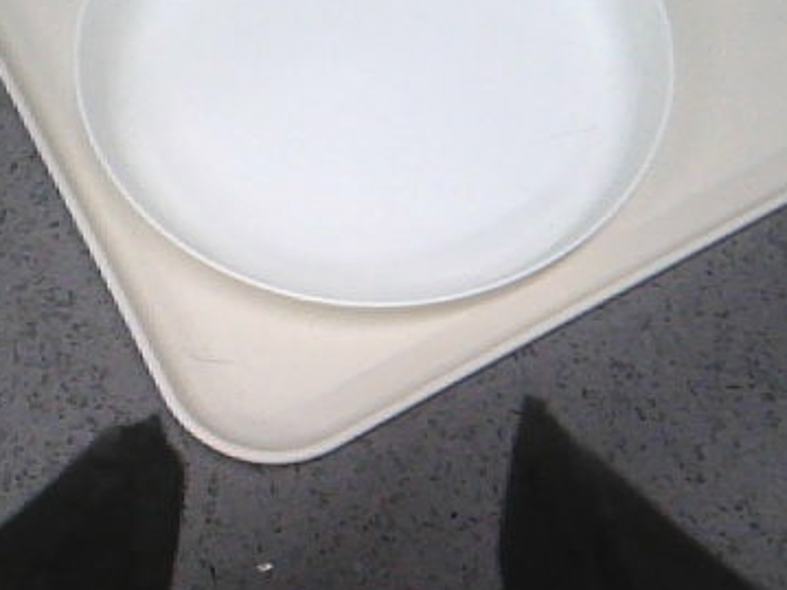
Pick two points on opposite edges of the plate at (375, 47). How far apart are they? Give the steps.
Real size ≈ 18.4 cm
Edge pixels: (77, 65), (671, 65)
Size in the image = 671 - 77 = 594 px
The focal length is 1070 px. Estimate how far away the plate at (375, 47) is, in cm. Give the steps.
Distance from the camera = focal length * real size / size in the image = 1070 * 18.4 / 594 = 33.1 cm
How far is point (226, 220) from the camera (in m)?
0.32
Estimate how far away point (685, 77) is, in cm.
35.2
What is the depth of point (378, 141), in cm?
33.8
